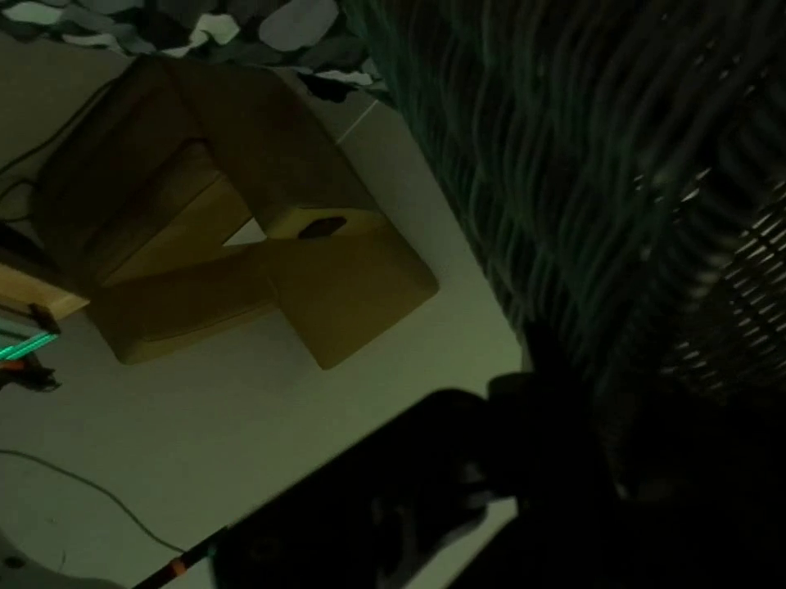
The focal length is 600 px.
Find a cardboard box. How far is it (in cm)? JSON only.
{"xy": [253, 205], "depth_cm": 158.6}
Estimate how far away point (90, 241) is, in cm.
183.2
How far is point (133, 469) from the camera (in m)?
1.99
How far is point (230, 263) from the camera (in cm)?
242.4
